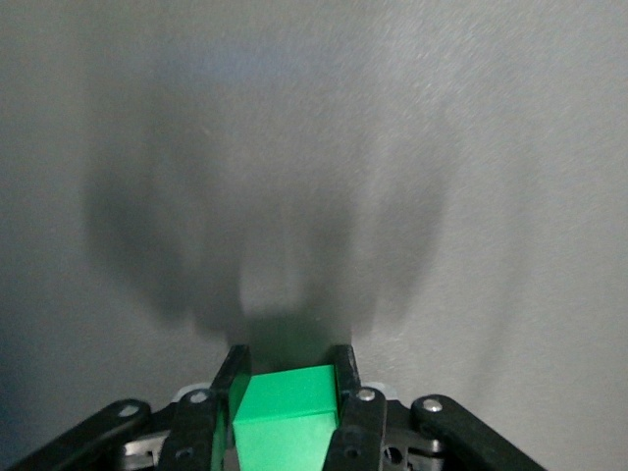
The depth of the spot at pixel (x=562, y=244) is 14.7 centimeters.
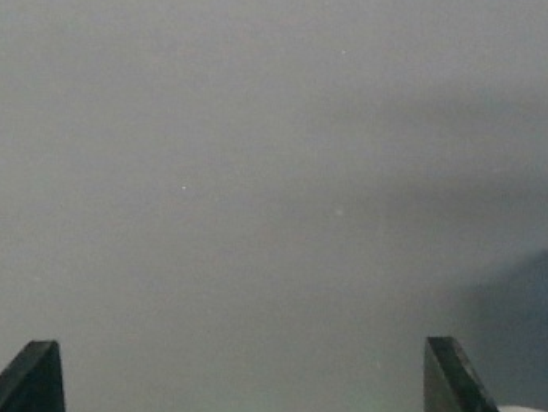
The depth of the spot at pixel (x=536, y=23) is 53.3 centimeters.
